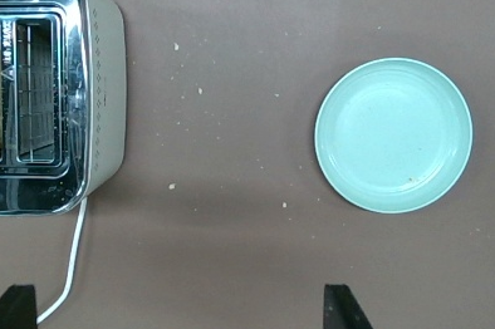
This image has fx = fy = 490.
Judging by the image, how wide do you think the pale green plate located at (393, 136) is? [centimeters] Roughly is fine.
20 cm.
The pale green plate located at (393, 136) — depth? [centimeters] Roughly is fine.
63 cm.
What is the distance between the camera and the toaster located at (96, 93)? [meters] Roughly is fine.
0.49 m.
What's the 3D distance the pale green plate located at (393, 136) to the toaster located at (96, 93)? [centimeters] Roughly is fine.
38 cm.
